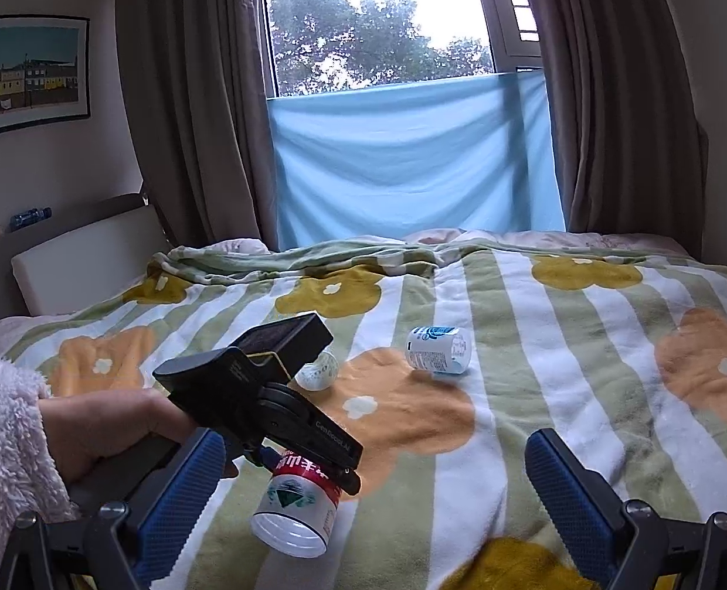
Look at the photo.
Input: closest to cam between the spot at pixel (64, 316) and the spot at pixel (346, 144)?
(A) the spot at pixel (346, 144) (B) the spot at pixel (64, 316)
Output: B
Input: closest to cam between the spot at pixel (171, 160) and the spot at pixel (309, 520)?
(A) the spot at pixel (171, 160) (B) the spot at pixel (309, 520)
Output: B
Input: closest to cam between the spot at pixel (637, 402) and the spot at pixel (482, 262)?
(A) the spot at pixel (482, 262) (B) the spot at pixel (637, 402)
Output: B
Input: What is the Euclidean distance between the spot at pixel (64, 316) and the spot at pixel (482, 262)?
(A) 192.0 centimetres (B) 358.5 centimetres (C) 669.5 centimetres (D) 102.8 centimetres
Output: D
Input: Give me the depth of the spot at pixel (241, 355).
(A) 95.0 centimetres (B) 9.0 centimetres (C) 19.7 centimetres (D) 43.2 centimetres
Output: C
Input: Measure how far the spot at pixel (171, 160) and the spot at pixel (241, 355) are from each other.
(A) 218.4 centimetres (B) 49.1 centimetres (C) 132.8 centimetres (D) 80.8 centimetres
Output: C
